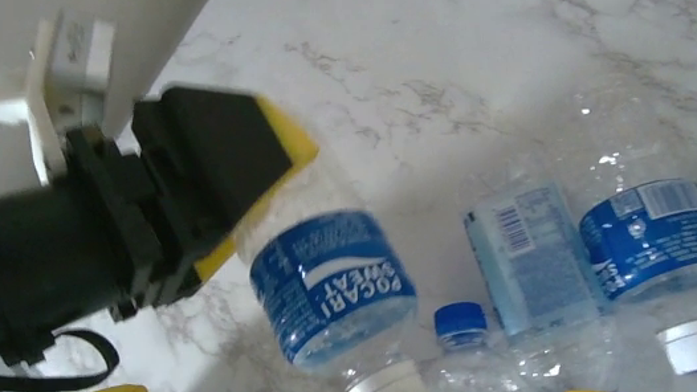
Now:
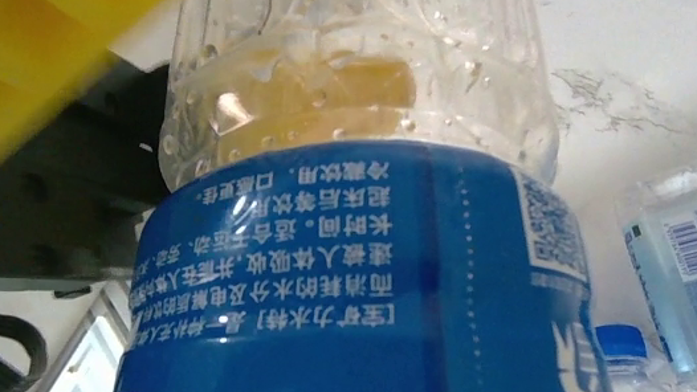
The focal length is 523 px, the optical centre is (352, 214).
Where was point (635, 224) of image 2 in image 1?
[470, 211]
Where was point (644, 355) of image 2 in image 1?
[485, 327]
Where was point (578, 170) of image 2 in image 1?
[426, 171]
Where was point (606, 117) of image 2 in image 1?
[449, 122]
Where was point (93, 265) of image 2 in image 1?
moved
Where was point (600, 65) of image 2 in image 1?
[443, 76]
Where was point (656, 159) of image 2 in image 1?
[490, 157]
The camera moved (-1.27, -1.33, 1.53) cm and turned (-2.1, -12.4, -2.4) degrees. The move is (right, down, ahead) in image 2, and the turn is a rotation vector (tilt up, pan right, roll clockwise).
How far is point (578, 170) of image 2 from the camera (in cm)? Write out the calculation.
Match in image 1: (426, 171)
Lens distortion: small
With the camera's turn undone = (426, 171) rotated by (2.1, 12.4, 2.4) degrees = (550, 154)
Parallax in x = 550 - 578 = -28 px
Pixels from centre = 550 - 352 = 198 px
Depth = (focal length * move right - pixels from centre * move ahead) / parallax = (523 * (-1.27) - 198 * 1.53) / (-28) = (-664.21 - 302.94) / (-28) = -967.15 / (-28) = 34.5 cm
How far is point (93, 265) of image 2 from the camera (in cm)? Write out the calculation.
Match in image 1: it moved, so can't triangulate
Estimated depth ~ 11.0 cm
